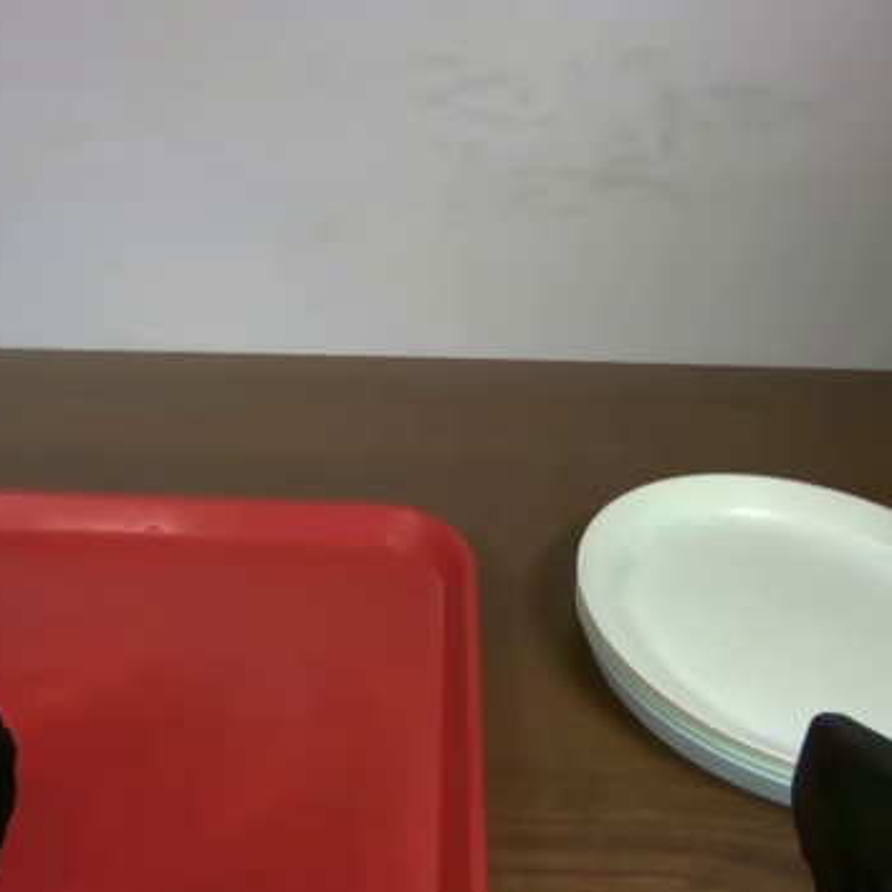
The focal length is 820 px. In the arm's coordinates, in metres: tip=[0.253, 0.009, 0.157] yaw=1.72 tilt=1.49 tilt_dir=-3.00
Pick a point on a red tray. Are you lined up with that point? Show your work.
Red tray: at (218, 648)
Spot straight below the gripper: below the image
Error right in the image ≈ -0.078 m
Error up in the image ≈ 0.196 m
Image right, in the arm's axes = (cos(yaw), sin(yaw)) = (cos(1.72), sin(1.72)) = (-0.149, 0.989)
Image up, in the arm's axes = (-sin(yaw), cos(yaw)) = (-0.989, -0.149)
Move = error right × image right + error up × image up = -0.078 × (-0.149, 0.989) + 0.196 × (-0.989, -0.149) = (-0.182, -0.106) m
Target = tip + move = (0.253, 0.009) + (-0.182, -0.106) = (0.071, -0.097) m
Length of the move = √((-0.182)² + (-0.106)²) = 0.211 m
Lined up (within 0.02 m)? 0.211 ≥ 0.02, so no
